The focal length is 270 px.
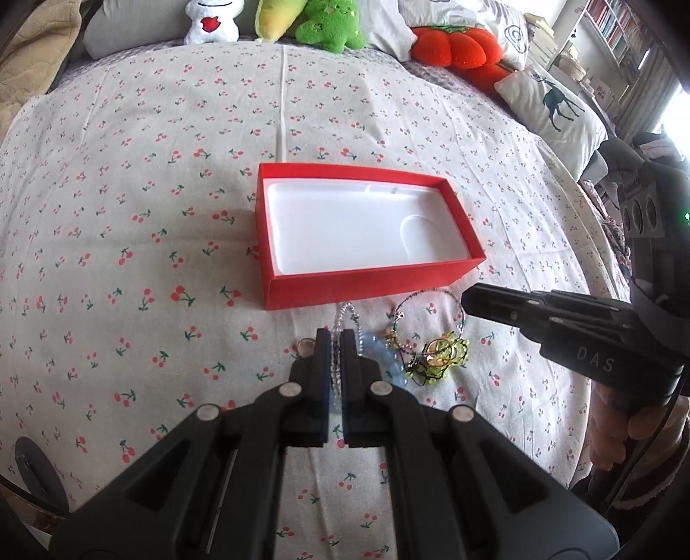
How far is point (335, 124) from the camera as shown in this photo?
0.303 metres

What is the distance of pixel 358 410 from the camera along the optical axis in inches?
2.79

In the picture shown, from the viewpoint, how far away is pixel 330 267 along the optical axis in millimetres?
179

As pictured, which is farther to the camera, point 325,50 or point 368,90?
point 325,50

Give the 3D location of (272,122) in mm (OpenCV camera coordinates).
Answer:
(-74, -180, 278)

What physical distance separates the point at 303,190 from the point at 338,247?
0.054 m

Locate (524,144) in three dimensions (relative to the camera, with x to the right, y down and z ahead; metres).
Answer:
(0.437, -0.290, 0.440)

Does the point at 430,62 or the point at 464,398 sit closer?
the point at 464,398

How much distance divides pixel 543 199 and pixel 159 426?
672 millimetres

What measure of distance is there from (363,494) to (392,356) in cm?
11.1

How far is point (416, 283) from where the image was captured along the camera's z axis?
0.208m

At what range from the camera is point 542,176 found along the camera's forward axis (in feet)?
1.438

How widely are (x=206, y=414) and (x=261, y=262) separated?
127 millimetres

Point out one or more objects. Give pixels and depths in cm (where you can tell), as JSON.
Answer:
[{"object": "light blue bead bracelet", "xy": [388, 359]}, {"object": "deer-print pillow", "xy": [556, 107]}, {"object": "dark wire bangle", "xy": [431, 297]}, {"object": "clear bead strand", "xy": [345, 309]}, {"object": "red box", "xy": [370, 282], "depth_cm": 18.3}]

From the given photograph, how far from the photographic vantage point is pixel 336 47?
1.394ft

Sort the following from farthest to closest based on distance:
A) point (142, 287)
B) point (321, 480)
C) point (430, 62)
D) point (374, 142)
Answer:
1. point (430, 62)
2. point (374, 142)
3. point (142, 287)
4. point (321, 480)

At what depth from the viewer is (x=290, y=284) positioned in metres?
0.153

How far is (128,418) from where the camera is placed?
11.9cm
